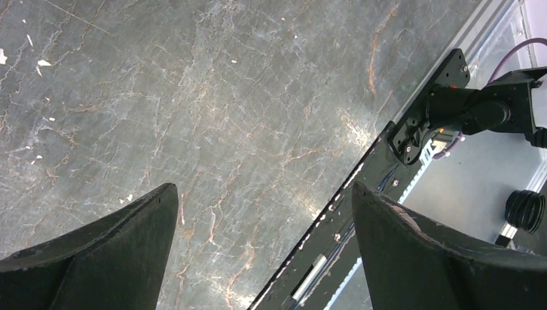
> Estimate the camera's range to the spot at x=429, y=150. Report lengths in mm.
About 541mm
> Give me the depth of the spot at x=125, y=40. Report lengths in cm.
About 26.5cm
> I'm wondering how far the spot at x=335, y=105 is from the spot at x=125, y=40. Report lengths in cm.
About 24.9cm
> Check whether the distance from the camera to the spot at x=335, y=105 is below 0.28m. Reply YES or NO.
NO
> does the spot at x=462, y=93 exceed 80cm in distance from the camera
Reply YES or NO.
NO
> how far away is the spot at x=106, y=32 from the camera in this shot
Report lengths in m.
About 0.256m
